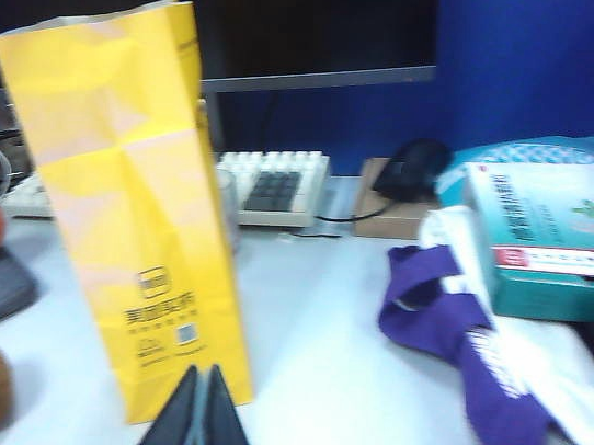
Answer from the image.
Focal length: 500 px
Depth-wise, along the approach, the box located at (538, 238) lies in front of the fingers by 216 mm.
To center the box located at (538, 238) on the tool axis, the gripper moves 204 mm right and 133 mm down.
